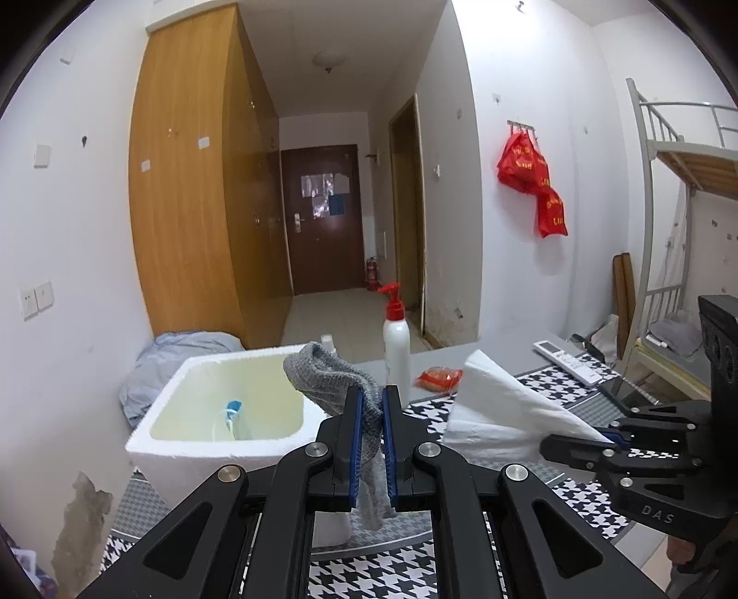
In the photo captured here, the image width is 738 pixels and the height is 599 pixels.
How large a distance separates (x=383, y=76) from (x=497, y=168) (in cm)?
196.7

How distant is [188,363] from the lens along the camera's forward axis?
0.957 ft

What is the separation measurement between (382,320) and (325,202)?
1888 millimetres

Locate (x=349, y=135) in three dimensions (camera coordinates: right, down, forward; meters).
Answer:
(-0.292, -2.528, 3.282)

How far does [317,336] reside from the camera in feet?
8.44

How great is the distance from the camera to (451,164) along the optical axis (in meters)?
1.49

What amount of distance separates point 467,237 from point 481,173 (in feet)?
1.28

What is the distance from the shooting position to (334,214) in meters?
3.63

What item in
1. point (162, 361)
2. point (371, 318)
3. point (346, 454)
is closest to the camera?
point (346, 454)

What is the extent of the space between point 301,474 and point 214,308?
1486 millimetres

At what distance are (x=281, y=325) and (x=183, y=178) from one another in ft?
5.67

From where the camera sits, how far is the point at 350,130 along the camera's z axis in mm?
3252

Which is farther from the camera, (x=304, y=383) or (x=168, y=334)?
(x=168, y=334)

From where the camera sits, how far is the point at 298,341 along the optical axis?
249.8 cm

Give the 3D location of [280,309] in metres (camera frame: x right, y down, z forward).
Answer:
(-0.877, -0.108, 2.657)

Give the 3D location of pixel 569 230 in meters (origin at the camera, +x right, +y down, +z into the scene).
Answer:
(1.264, -0.576, 1.419)

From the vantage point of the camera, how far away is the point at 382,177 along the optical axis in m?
2.99

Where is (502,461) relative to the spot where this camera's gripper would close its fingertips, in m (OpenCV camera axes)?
(0.085, 0.056, 0.022)

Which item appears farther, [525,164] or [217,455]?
[525,164]

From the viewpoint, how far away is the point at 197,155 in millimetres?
1022

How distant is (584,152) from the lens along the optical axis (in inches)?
48.92

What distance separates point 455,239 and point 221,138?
1.45 metres

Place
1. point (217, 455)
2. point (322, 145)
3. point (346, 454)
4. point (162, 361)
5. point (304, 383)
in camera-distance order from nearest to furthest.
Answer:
point (346, 454), point (304, 383), point (217, 455), point (162, 361), point (322, 145)

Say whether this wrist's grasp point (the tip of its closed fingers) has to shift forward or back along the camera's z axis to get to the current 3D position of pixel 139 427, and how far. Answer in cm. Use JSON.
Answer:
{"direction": "forward", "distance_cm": 4.6}

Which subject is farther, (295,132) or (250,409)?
(295,132)

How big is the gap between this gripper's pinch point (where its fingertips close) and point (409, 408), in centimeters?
34.2

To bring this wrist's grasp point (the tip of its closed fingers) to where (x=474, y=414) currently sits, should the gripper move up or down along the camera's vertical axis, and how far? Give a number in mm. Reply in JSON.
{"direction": "down", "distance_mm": 25}
